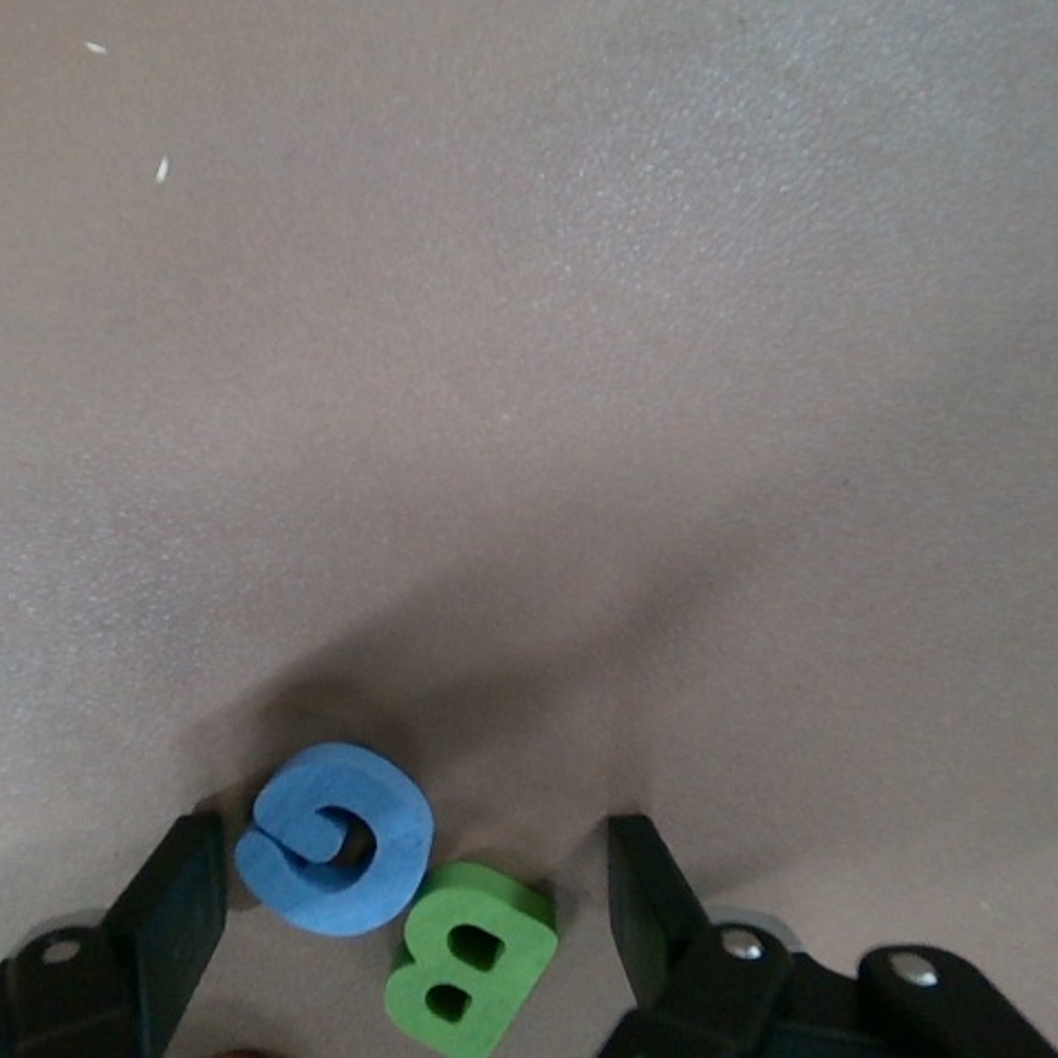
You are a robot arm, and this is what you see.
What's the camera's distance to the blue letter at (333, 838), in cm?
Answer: Somewhere near 14.6 centimetres.
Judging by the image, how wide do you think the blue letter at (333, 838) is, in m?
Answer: Roughly 0.031 metres.
